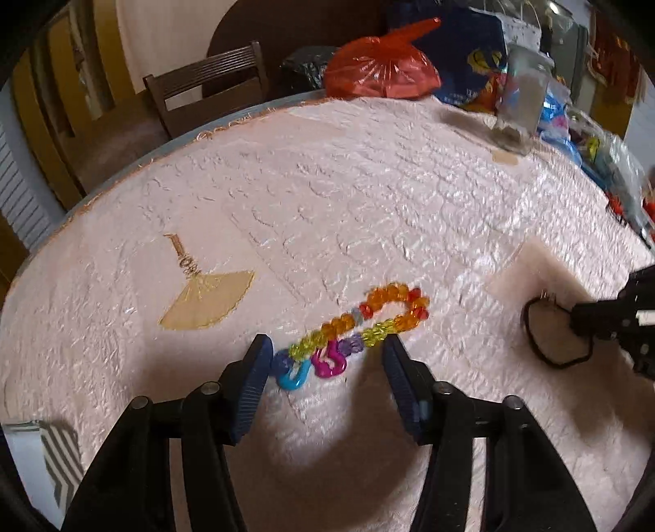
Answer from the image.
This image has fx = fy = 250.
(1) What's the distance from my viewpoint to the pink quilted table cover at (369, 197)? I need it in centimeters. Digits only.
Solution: 20.0
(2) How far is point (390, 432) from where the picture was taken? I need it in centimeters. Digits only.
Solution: 9.9
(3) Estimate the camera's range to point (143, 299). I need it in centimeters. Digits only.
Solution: 15.1
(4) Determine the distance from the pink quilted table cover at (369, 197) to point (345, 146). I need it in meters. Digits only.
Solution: 0.102
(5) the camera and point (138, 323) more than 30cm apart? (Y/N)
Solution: N
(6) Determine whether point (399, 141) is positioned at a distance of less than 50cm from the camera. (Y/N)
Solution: Y
